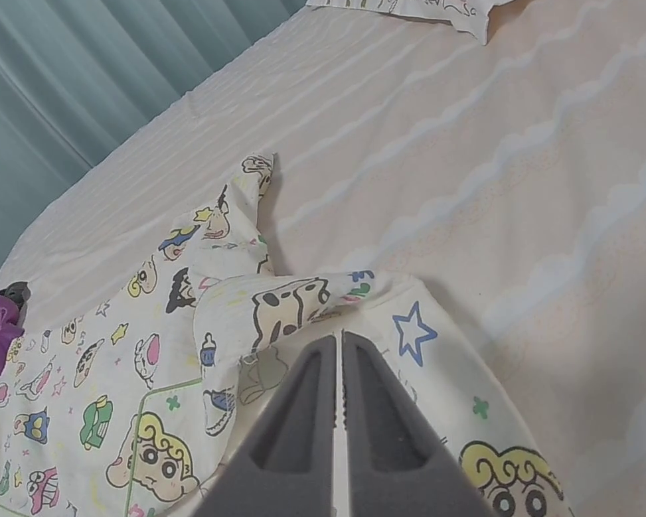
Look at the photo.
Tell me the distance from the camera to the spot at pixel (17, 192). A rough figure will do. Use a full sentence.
The estimated depth of the spot at pixel (17, 192) from the camera is 137 cm.
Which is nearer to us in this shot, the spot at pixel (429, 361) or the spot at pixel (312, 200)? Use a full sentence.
Comparing how far the spot at pixel (429, 361) and the spot at pixel (312, 200) are from the camera, the nearer is the spot at pixel (429, 361).
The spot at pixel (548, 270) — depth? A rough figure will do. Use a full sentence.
The distance from the camera to the spot at pixel (548, 270) is 14 cm.
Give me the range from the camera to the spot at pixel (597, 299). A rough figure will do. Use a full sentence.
The distance from the camera to the spot at pixel (597, 299) is 12 cm.
